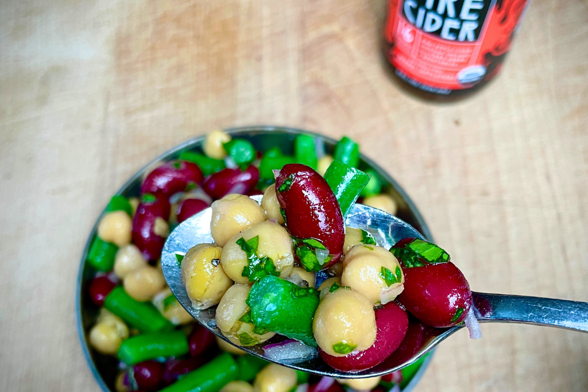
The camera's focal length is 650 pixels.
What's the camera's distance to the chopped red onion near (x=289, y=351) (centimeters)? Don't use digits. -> twelve centimetres
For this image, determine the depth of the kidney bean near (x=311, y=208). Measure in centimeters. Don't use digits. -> eleven centimetres
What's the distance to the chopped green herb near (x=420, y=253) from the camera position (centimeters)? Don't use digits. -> twelve centimetres
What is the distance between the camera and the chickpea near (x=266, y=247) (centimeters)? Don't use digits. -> eleven centimetres
